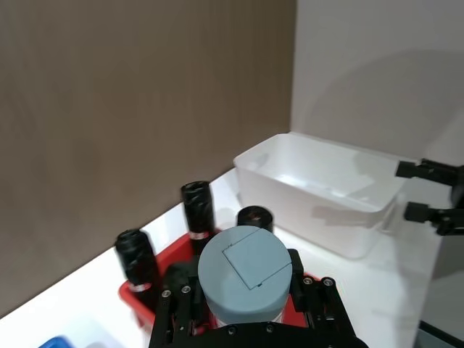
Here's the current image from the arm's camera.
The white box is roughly 30 centimetres across.
